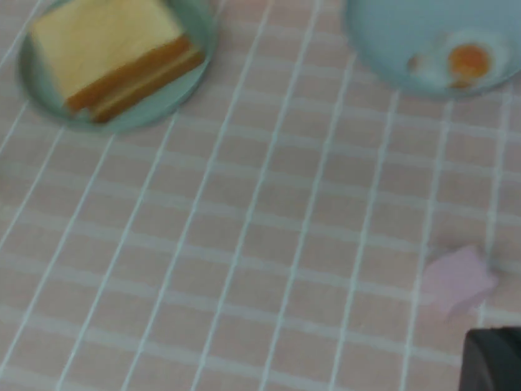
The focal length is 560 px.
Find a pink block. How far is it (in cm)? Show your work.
Location: (460, 281)
Endpoints: (432, 298), (486, 263)
Apparent span = sqrt((486 - 432)^2 + (298 - 263)^2) = 64 px
Actual span ≈ 4.5 cm
Distance from the camera = focal length * actual span / apparent span = 560 * 4.5 / 64 = 39.4 cm
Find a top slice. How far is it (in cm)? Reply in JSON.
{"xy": [105, 39], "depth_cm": 50.4}
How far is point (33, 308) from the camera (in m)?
0.442
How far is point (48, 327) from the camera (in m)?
0.434
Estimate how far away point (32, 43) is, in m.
0.552
